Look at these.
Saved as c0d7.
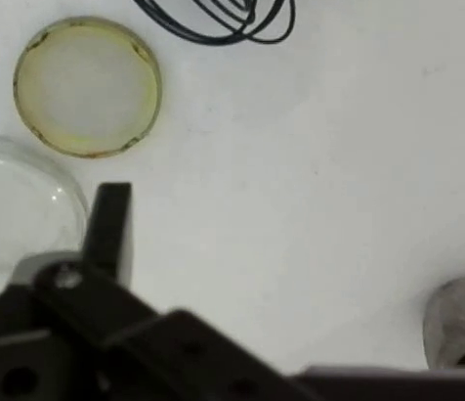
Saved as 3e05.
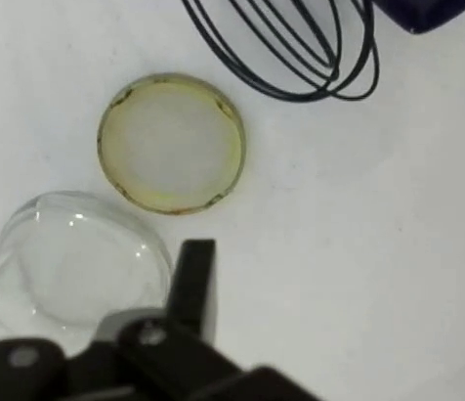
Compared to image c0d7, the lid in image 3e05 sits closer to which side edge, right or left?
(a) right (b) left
(a) right
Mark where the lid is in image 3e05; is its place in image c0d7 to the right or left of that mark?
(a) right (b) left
(b) left
